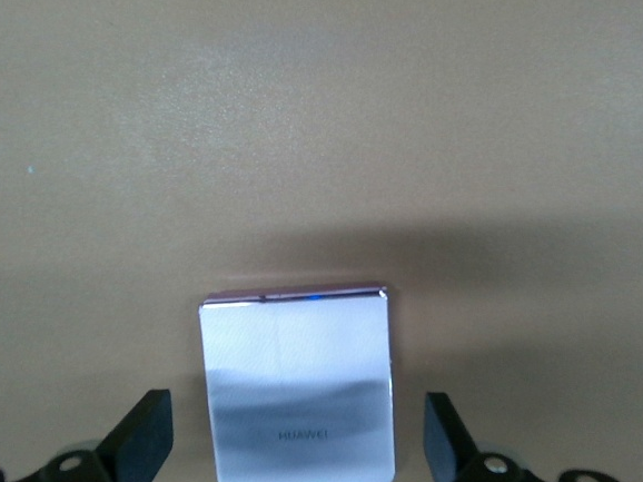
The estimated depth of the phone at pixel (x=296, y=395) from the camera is 0.171 m.
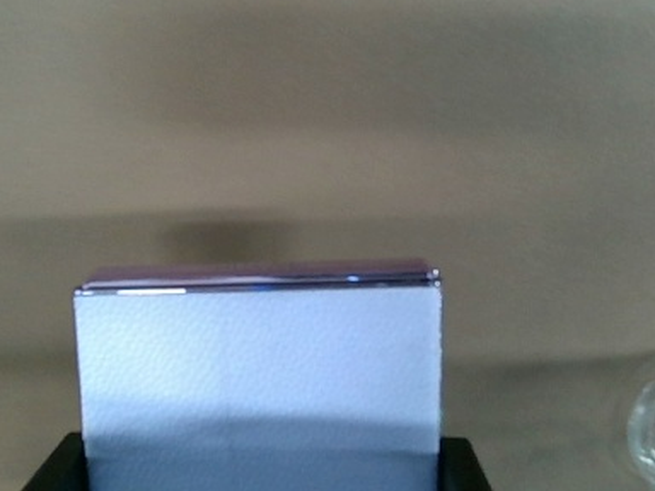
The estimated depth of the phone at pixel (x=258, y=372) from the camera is 0.133 m.
